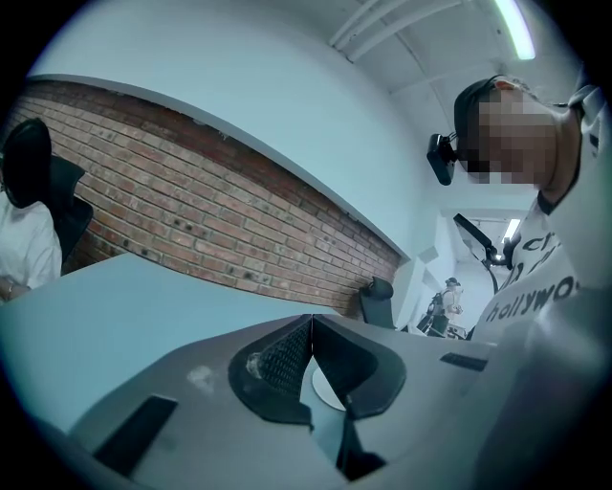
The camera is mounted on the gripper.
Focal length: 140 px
Operator: Camera distance of the surface at [263, 162], in inches? Answer in JSON.
Robot: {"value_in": 26.8}
Operator: Relative to the camera, is the surface at [370, 121] nearer than the surface at [426, 133]? Answer in JSON.
Robot: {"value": true}
Operator: Which one is closer to the lens, the surface at [190, 264] or the surface at [306, 156], in this image? Answer in JSON.
Robot: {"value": "surface at [190, 264]"}
Operator: How far does the surface at [175, 233] lie from the point of view of this shot, in inches? Answer in JSON.
Robot: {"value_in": 20.1}
Operator: How far from the camera would you say the surface at [319, 256] is, in inches? Answer in JSON.
Robot: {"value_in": 36.5}
Operator: Between the surface at [190, 264] and the surface at [175, 233], what's the distance, in inches? Answer in JSON.
Robot: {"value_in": 6.1}
